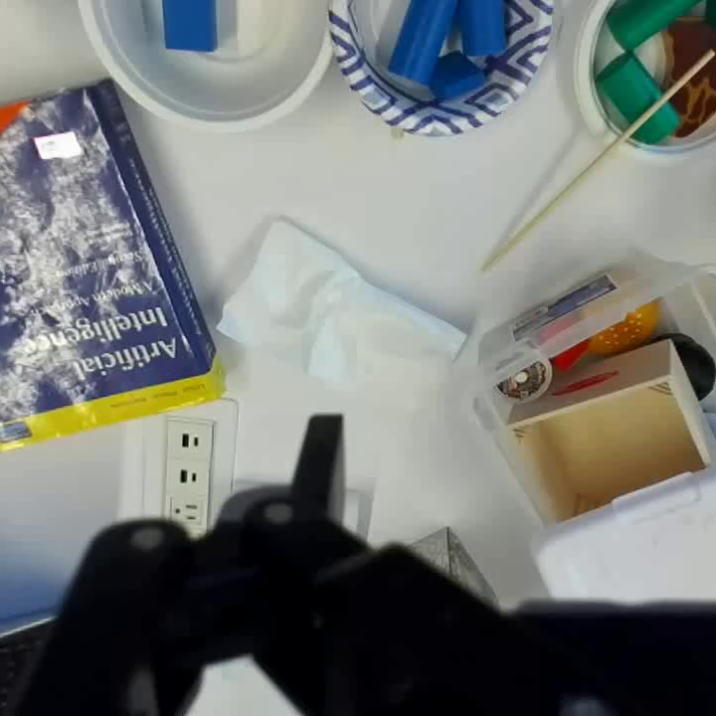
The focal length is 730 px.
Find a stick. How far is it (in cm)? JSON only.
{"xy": [686, 78], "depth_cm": 49.2}
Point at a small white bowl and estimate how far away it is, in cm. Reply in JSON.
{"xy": [226, 90], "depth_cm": 50.2}
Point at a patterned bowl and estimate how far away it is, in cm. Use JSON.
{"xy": [425, 115], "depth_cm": 49.2}
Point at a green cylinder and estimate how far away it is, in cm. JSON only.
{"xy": [628, 88], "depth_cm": 50.9}
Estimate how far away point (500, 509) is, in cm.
70.5
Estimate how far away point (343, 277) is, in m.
0.59
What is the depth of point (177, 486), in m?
0.67
